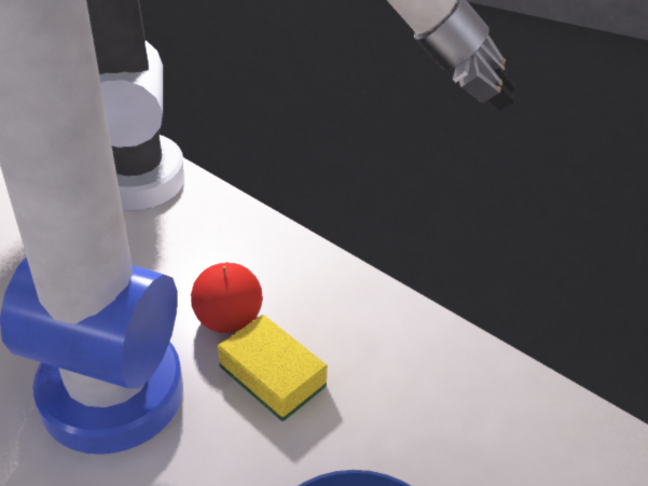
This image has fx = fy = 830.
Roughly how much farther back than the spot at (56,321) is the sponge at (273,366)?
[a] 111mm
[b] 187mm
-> [a]
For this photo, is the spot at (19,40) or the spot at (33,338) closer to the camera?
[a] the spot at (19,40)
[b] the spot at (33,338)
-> [a]
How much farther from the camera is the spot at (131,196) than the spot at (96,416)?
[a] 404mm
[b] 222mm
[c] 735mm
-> [b]
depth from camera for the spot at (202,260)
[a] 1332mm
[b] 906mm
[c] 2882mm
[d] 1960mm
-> [b]
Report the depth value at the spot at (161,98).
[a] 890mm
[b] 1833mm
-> [a]
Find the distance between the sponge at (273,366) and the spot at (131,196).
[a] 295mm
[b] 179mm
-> [a]
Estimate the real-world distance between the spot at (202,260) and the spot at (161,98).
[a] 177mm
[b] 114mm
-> [a]
